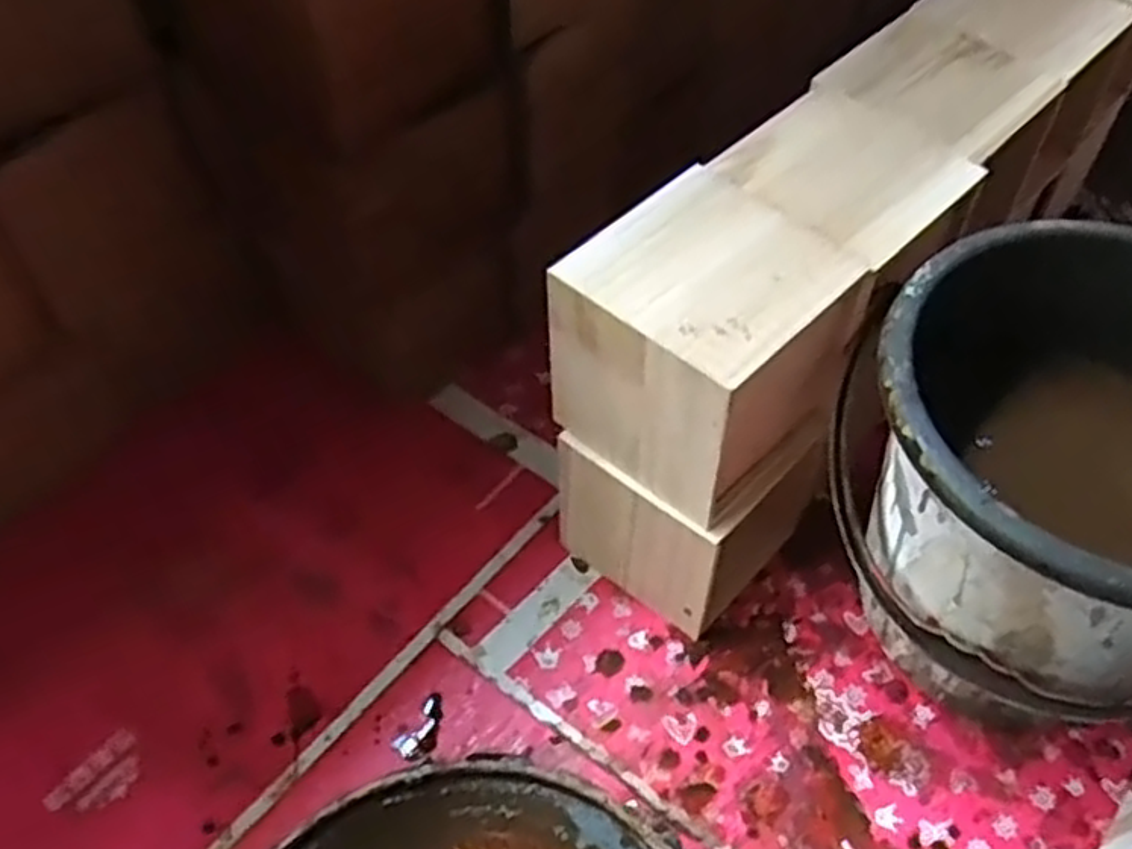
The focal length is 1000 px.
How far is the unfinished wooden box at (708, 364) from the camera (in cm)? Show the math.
Endpoints: (780, 210), (600, 455)
Actual size: about 17.7 cm
Size in the image = sqrt((780 - 600)^2 + (455 - 210)^2) = 304 px
Distance from the camera = focal length * actual size / size in the image = 1000 * 17.7 / 304 = 58.2 cm
